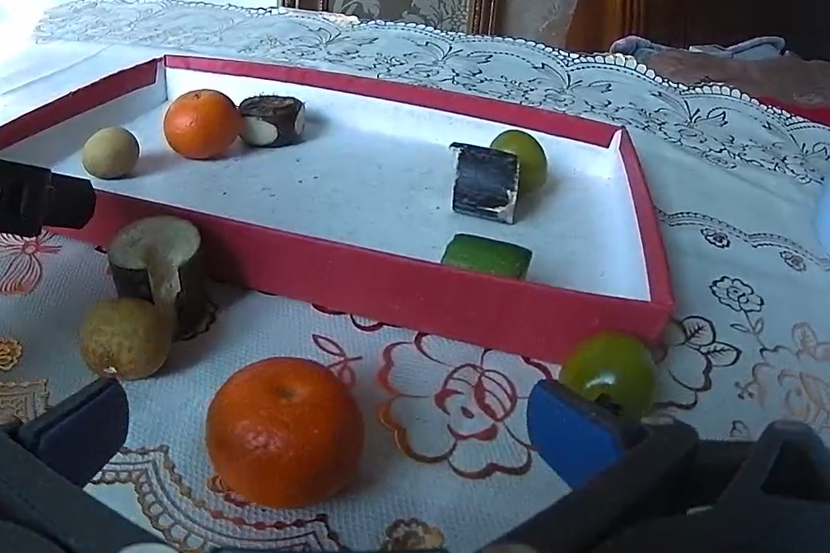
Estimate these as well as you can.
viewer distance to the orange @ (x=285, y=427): 14 cm
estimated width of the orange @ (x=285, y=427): 4 cm
